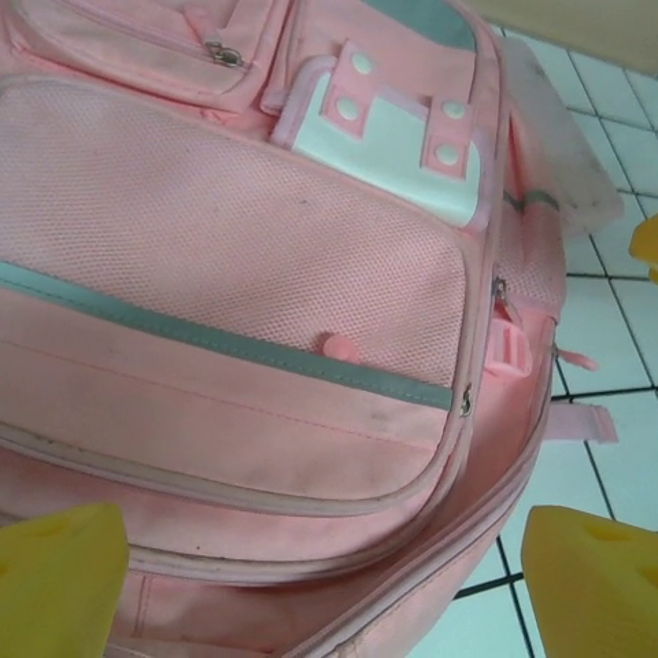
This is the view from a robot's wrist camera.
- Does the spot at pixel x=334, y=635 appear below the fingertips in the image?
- yes
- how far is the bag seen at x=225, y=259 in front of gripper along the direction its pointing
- 14.1 centimeters
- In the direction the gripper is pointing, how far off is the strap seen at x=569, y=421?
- 23.5 centimeters
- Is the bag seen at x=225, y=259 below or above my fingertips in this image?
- above
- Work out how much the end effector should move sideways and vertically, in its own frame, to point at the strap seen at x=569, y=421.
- right 16.8 centimeters, down 14.6 centimeters
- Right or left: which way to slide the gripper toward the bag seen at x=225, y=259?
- left
